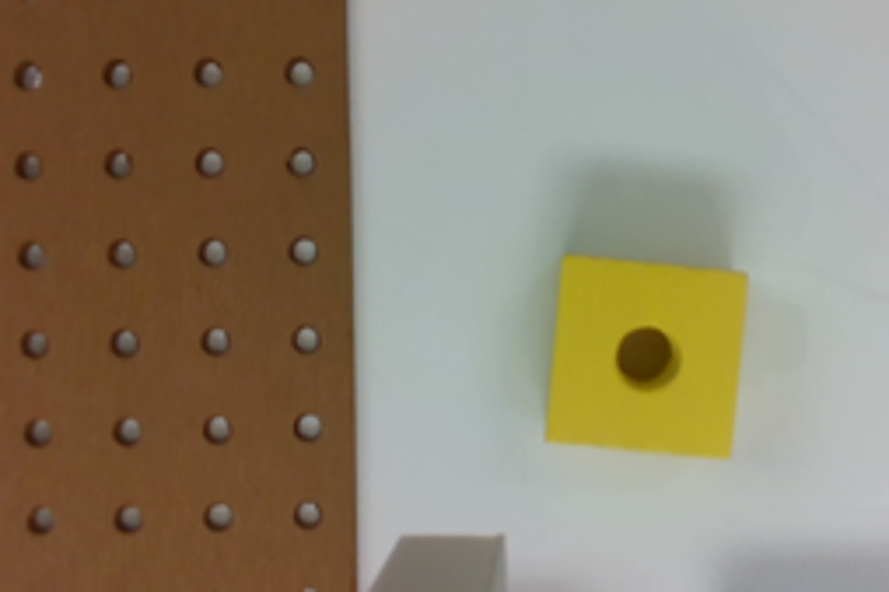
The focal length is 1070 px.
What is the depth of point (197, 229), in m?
0.303
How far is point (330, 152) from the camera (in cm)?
30.2
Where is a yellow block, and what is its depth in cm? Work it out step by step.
Pixel: (649, 352)
Opposite edges: (638, 450), (656, 265)
Apparent size = √((656 − 638)² + (450 − 265)²) = 186 px
Physical size ≈ 4.8 cm
Distance from the camera = focal length × physical size / apparent size = 1070 × 4.8 / 186 = 27.6 cm
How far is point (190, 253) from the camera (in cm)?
30.3
